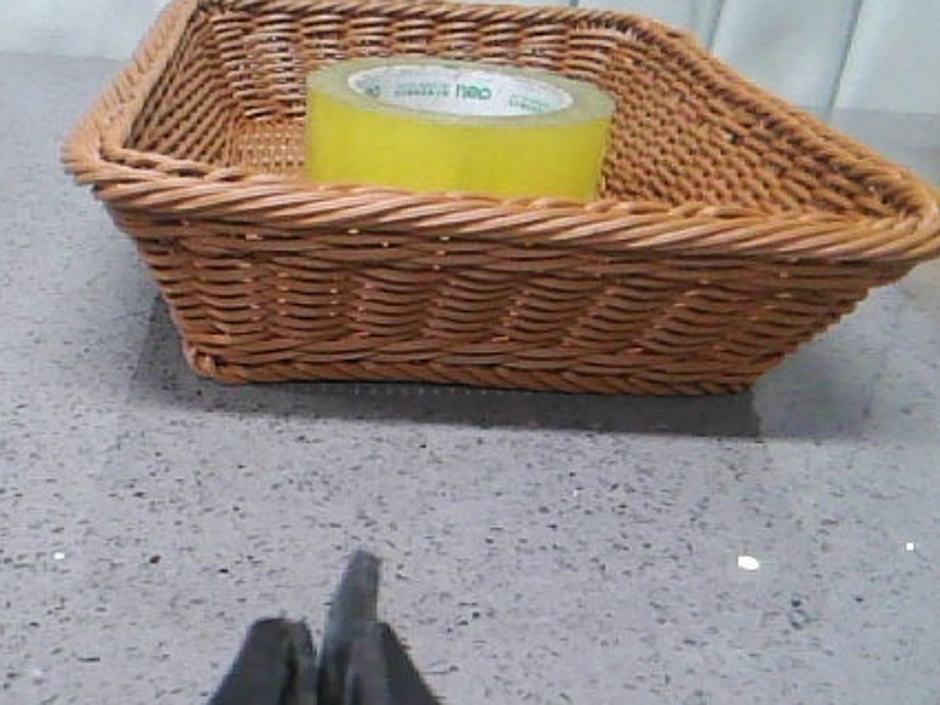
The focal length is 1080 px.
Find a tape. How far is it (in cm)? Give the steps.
Location: (391, 123)
Edges: (308, 115), (607, 137)
Span in pixels = √((607 − 308)² + (137 − 115)²) = 300 px
Physical span ≈ 10.4 cm
Depth = focal length × physical span / span in pixels = 1080 × 10.4 / 300 = 37.4 cm
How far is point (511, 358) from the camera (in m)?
0.312
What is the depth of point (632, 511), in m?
0.274
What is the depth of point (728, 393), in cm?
33.5
